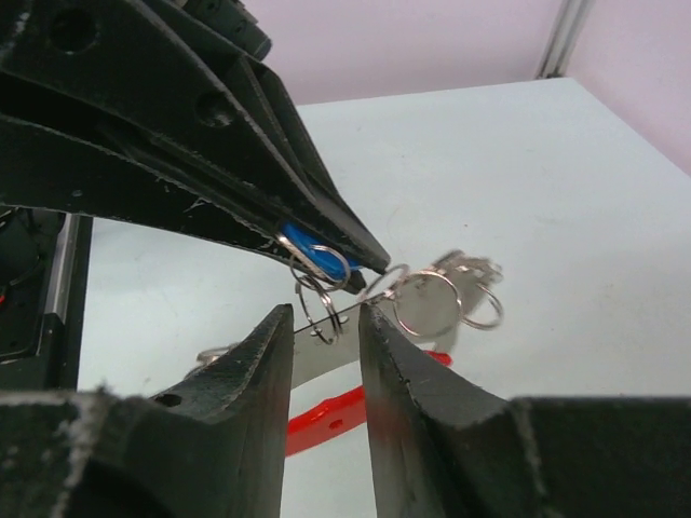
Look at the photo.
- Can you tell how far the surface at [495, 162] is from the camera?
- 58.0 centimeters
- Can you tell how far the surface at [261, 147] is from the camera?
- 11.2 centimeters
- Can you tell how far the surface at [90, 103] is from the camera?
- 8.5 centimeters
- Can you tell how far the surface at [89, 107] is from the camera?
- 9.0 centimeters
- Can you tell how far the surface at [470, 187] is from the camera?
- 54.6 centimeters
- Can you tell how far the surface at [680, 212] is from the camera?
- 53.7 centimeters
